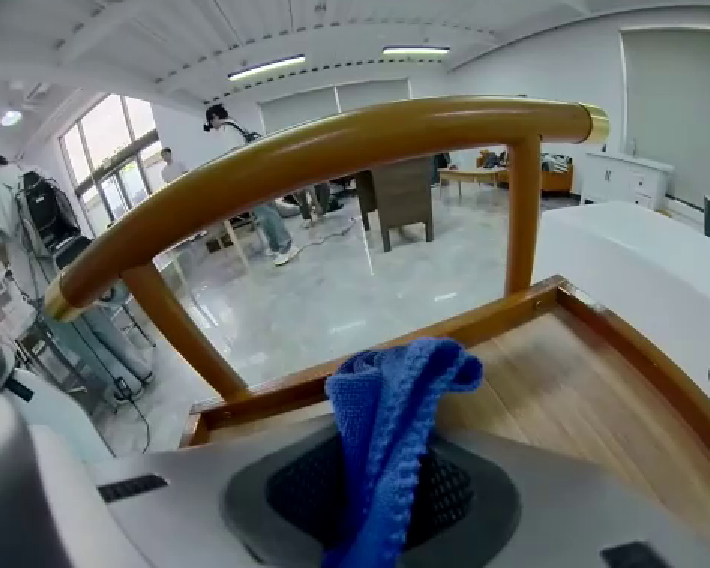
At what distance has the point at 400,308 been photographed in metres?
1.282

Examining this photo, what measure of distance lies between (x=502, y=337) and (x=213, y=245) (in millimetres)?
4159

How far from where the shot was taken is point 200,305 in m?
1.967

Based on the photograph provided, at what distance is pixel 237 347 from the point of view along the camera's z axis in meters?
1.322

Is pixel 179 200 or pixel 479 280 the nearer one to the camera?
pixel 179 200

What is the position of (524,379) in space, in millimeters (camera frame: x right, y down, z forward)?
(95, 52, 101)

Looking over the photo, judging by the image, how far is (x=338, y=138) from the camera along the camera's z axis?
0.089 m

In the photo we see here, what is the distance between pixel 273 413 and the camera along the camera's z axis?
0.431 feet

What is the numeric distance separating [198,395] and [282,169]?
4.600 feet

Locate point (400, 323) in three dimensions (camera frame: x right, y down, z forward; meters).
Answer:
(0.237, 0.210, 1.175)

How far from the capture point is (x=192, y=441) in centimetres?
11.3

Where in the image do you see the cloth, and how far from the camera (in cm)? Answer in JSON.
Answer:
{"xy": [389, 419], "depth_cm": 6.8}

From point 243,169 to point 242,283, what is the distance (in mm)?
2309

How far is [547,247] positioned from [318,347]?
1107 mm

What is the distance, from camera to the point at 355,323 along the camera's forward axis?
126.2 centimetres

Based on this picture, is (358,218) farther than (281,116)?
No

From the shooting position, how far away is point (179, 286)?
100.15 inches

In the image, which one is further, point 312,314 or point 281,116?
point 281,116
